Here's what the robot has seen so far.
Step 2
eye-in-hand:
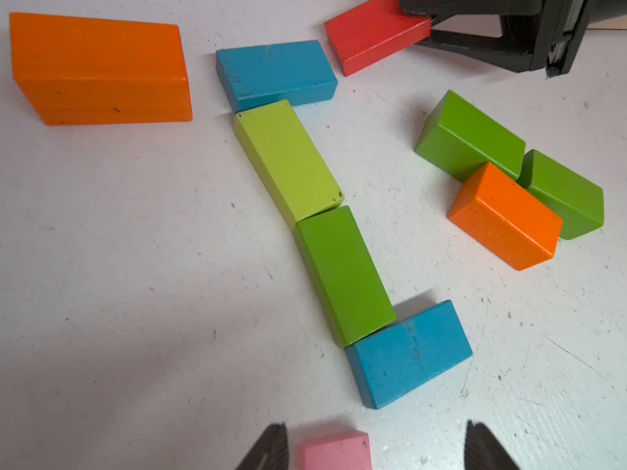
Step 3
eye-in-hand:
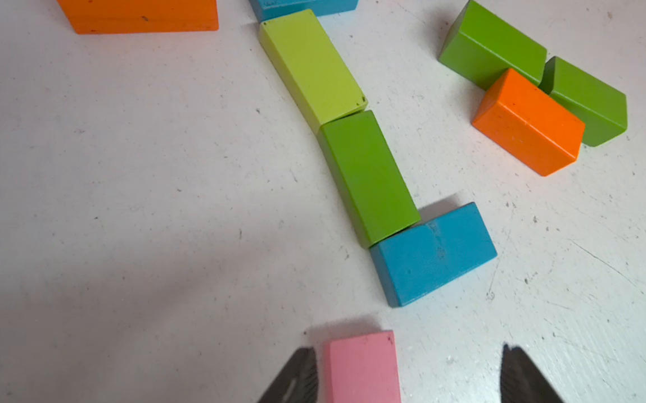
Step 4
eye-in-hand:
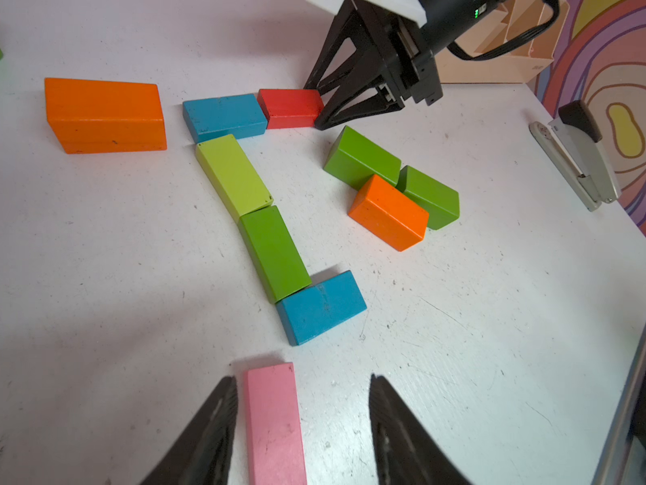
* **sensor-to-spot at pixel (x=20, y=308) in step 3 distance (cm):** 16.5
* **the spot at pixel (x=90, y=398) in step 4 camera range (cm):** 12.9
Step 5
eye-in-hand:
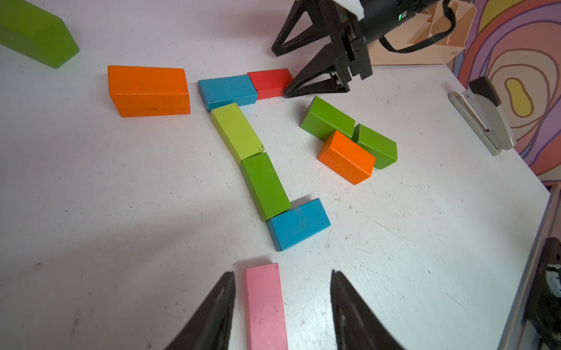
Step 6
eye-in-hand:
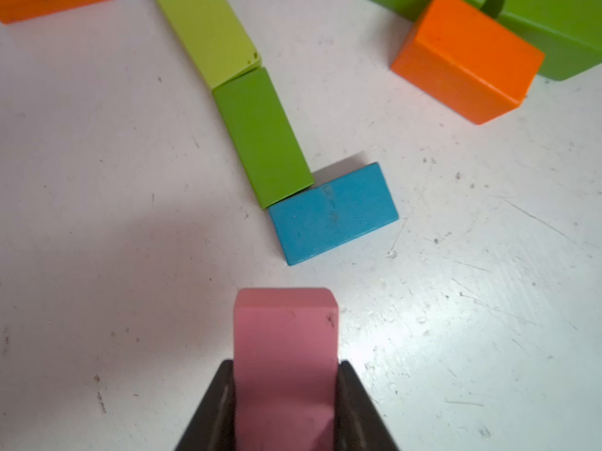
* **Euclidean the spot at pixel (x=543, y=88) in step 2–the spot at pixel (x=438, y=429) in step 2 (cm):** 27.1
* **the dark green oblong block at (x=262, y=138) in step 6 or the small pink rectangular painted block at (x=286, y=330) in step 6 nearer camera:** small pink rectangular painted block
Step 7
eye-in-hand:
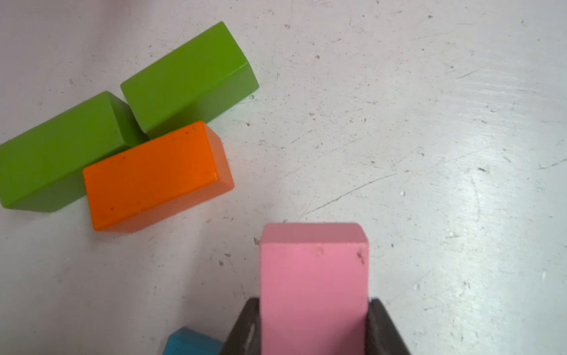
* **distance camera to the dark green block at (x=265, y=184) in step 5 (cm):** 19.1
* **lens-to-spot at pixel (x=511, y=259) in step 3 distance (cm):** 20.1
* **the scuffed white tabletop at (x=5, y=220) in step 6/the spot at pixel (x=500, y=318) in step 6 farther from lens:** spot at pixel (x=500, y=318) in step 6
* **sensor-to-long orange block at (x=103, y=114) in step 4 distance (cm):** 15.0
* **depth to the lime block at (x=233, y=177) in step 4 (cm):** 19.0
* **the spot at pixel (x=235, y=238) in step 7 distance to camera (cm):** 17.4
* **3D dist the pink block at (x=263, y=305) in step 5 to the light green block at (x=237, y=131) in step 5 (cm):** 14.9
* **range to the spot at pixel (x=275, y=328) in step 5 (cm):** 15.0
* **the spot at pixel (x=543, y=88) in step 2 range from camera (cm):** 27.9
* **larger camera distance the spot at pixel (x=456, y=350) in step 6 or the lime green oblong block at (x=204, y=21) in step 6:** spot at pixel (x=456, y=350) in step 6
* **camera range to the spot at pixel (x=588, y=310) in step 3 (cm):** 20.0
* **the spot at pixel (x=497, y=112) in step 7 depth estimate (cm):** 16.7
